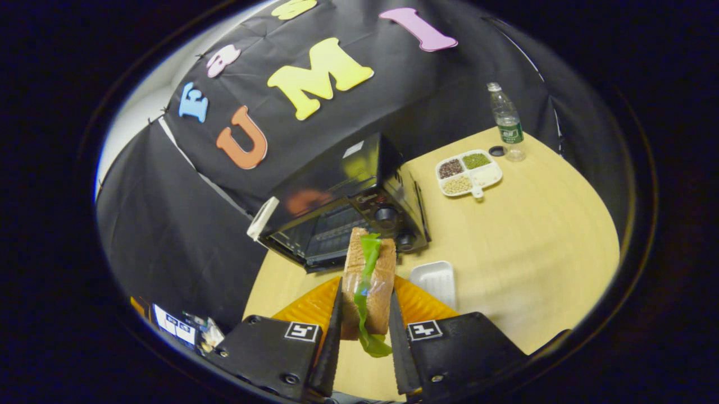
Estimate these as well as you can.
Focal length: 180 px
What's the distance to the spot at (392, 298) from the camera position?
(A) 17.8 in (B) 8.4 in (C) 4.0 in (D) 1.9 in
(C) 4.0 in
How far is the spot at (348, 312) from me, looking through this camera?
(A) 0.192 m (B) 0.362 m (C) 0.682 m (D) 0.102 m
(D) 0.102 m
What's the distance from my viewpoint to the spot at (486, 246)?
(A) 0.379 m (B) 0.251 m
(B) 0.251 m
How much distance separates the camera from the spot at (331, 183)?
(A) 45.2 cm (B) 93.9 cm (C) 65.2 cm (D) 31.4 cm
(D) 31.4 cm
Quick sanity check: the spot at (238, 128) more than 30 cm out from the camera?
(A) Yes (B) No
(A) Yes
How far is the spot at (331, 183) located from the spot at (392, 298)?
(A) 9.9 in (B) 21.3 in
(A) 9.9 in
